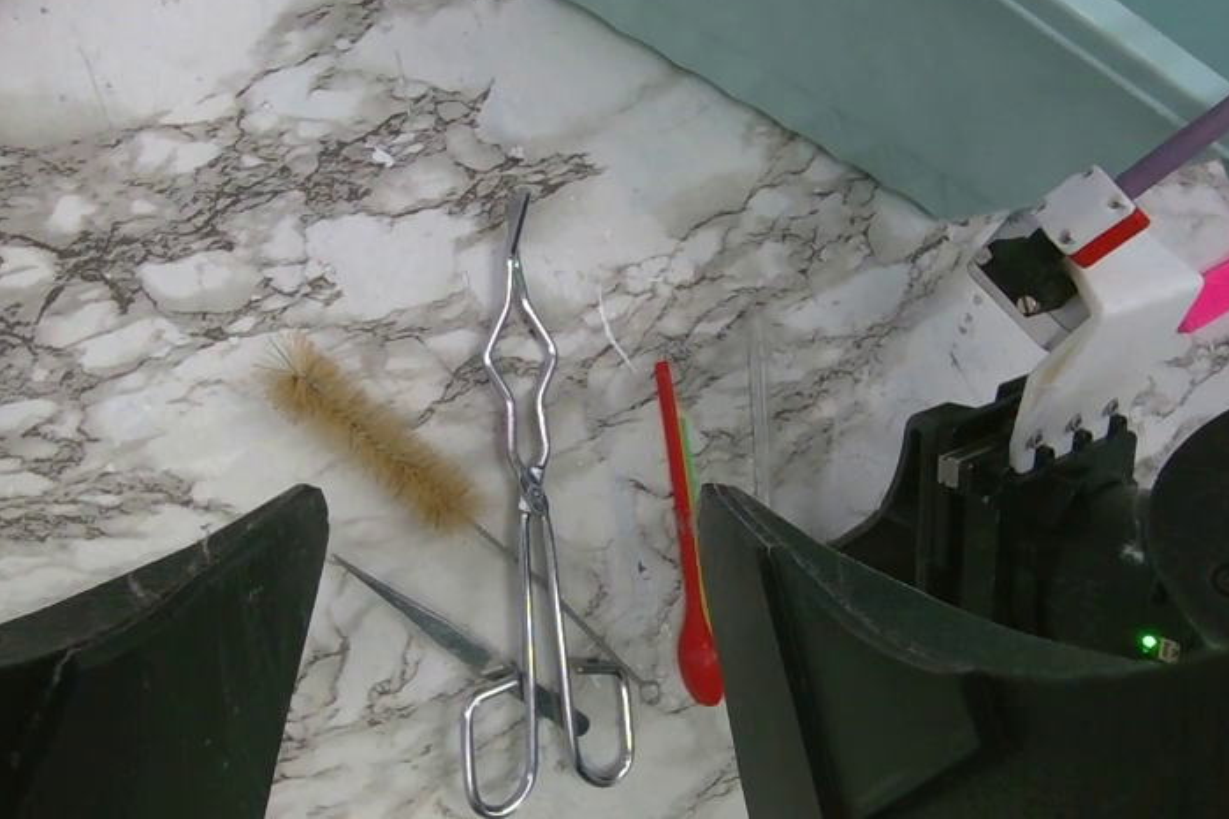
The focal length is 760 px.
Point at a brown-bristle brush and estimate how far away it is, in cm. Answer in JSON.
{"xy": [319, 398], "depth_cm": 28.5}
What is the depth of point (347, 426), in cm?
28.5
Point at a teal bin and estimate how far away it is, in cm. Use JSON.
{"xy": [971, 81], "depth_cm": 25.9}
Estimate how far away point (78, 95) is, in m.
0.268
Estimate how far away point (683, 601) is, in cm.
32.3
